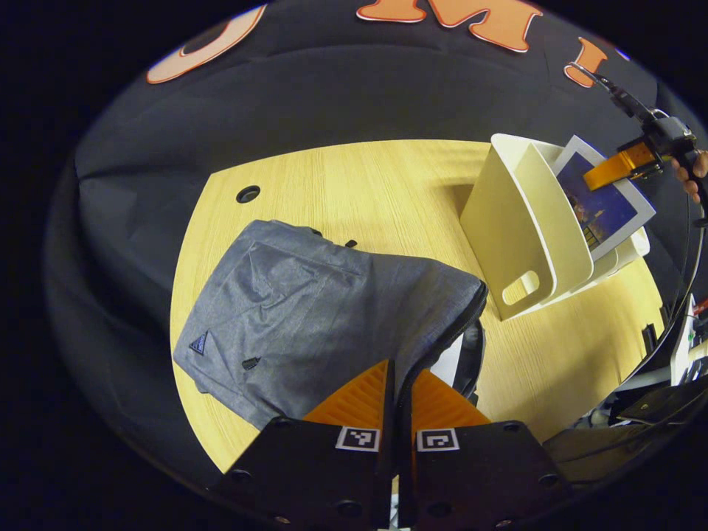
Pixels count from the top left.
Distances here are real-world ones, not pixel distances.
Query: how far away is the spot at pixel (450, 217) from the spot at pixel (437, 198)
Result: ~5.8 cm
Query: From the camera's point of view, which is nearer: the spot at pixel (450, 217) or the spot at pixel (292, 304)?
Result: the spot at pixel (292, 304)
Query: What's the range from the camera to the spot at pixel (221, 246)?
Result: ~39.4 cm
